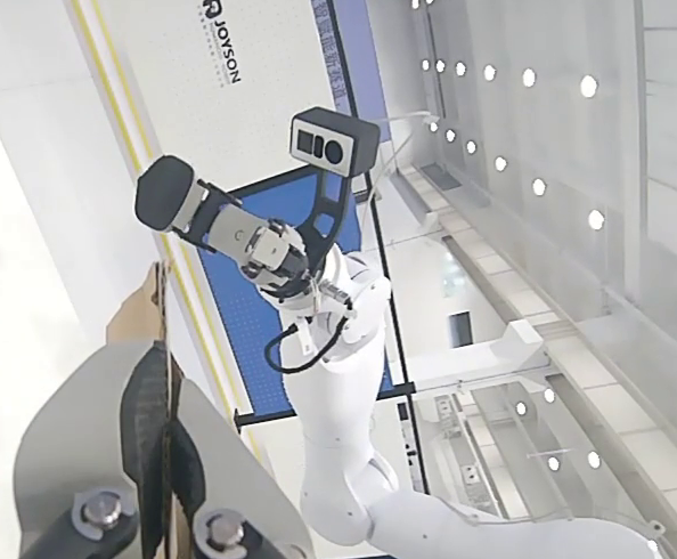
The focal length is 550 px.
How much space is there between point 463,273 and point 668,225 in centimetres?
215.6

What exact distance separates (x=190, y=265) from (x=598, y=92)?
4.239 metres

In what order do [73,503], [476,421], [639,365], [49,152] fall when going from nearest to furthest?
[73,503] → [49,152] → [639,365] → [476,421]

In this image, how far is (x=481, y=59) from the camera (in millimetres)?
7289

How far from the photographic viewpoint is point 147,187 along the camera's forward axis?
445 millimetres

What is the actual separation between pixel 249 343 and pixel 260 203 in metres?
0.901

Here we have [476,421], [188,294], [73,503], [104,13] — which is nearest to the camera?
[73,503]

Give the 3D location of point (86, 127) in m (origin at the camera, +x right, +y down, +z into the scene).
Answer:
(-1.132, -0.725, 2.457)

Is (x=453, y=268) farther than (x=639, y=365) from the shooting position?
Yes

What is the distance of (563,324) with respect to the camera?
21.873 feet

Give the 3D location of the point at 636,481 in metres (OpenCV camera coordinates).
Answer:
(2.636, 1.807, 5.421)

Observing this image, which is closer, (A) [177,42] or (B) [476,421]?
(A) [177,42]

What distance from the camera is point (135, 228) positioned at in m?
2.748

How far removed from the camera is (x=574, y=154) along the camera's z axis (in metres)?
6.329

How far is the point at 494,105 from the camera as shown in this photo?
7.276m

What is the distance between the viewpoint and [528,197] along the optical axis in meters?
7.049

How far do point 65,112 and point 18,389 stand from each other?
2.105 meters

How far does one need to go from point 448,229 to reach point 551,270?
1.215 metres

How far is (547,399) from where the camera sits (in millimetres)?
6550

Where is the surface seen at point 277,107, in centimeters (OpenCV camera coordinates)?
(-31.9, -87.8, 303.1)

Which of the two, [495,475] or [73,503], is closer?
[73,503]

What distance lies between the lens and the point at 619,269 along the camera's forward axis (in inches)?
239.77

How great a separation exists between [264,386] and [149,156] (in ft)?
5.315
